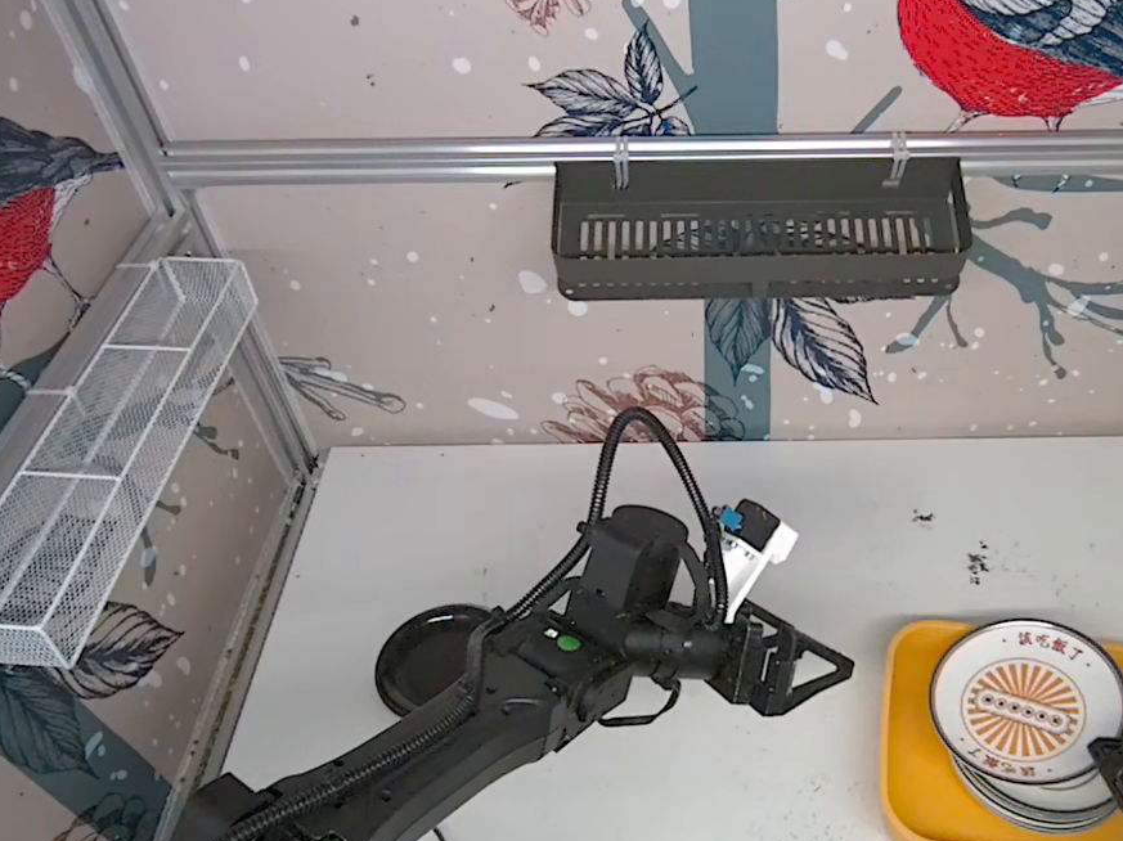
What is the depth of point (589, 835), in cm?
89.9
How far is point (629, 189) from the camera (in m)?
0.952
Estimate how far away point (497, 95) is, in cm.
91.5
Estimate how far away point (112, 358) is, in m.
0.828
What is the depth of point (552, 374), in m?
1.180
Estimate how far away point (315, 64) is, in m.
0.896
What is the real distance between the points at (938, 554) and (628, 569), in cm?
60.3
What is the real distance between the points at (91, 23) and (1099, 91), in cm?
93.6
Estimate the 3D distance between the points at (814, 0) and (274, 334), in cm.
72.0
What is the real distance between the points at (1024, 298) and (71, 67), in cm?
100.1
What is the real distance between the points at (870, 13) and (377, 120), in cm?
48.6
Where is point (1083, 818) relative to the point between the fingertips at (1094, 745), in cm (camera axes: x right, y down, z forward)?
-0.2, 7.1, 1.7
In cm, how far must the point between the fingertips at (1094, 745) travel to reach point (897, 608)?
28.3
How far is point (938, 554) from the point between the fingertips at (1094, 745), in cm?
33.8
